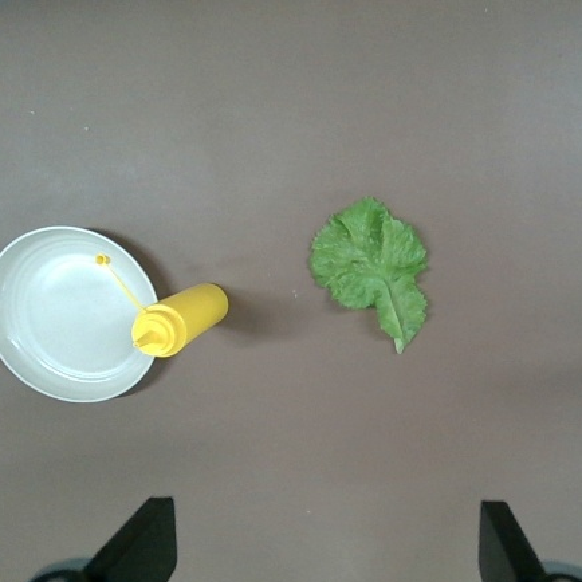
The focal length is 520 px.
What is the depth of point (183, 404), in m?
0.616
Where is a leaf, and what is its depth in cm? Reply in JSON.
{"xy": [368, 258], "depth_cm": 55.9}
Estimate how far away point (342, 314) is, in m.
0.590
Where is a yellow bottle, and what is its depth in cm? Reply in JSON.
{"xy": [173, 321], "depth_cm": 44.6}
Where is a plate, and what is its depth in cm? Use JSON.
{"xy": [58, 314], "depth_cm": 59.1}
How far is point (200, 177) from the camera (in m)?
0.561
